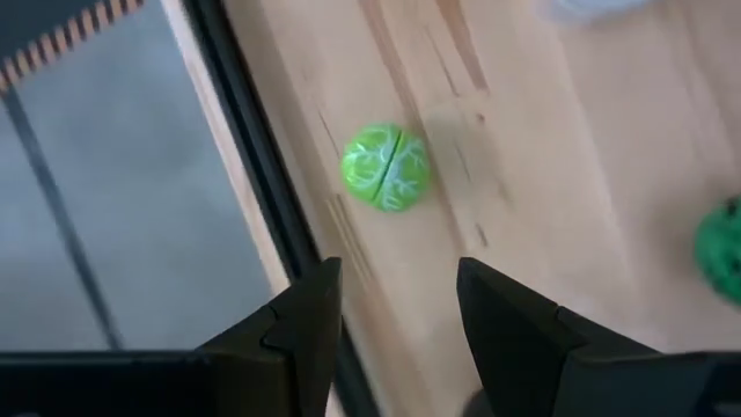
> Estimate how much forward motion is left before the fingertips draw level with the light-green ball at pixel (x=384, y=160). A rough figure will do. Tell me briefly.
Something like 4 in.
